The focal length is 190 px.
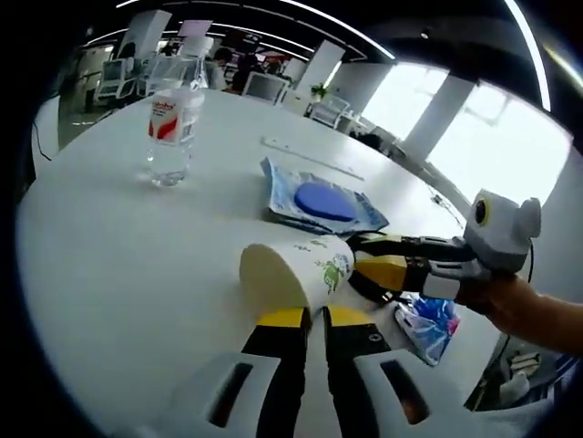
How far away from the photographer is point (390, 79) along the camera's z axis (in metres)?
3.15

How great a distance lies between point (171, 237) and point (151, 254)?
2.8 cm

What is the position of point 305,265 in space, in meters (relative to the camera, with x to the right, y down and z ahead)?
(-0.003, 0.025, 0.114)

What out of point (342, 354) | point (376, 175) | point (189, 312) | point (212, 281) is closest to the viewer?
point (342, 354)

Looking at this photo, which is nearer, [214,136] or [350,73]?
[214,136]

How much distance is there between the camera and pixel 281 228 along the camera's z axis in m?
0.23

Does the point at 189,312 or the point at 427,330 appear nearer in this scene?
the point at 189,312

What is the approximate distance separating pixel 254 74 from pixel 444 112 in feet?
8.95

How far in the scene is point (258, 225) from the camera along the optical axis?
216 millimetres

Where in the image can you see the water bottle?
(170, 119)

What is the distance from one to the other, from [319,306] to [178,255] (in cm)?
13.0

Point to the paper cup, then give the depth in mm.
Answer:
[296,269], 106 mm

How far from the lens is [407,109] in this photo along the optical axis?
9.090 feet

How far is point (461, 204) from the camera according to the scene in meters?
1.80

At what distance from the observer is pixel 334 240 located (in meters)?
0.17

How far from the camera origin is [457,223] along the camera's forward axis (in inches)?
36.48

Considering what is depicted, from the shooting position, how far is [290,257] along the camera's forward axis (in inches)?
4.35

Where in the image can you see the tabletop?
[118,246]

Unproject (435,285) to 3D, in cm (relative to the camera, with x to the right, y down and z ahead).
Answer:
(10.3, 4.9, 12.9)

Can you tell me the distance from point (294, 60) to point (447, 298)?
565.6 cm
